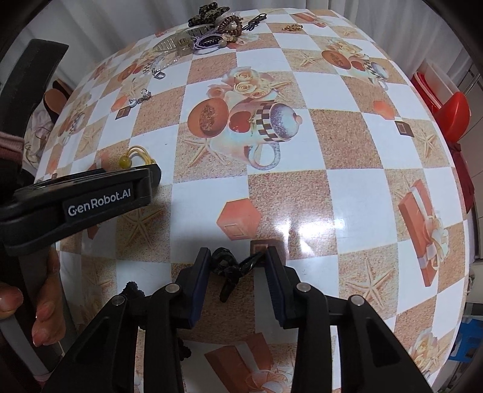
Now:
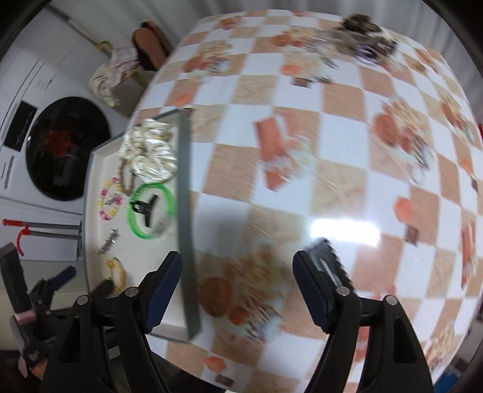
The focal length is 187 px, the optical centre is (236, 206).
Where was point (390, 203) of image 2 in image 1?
[210, 217]
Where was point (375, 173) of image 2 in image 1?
[180, 184]
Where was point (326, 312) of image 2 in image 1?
on the gripper
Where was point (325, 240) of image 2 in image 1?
[132, 284]
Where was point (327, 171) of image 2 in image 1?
hidden
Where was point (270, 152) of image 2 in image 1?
hidden
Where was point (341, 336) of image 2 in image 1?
on the gripper
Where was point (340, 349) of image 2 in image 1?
on the gripper
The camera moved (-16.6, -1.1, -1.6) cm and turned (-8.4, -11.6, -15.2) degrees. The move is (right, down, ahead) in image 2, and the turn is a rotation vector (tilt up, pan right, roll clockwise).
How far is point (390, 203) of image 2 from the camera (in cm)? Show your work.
In image 1: (210, 217)
Lens distortion: too large to triangulate
Depth ≈ 15.9 cm
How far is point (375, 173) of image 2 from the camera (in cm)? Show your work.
In image 1: (180, 184)
Lens distortion: too large to triangulate
Depth ≈ 16.9 cm
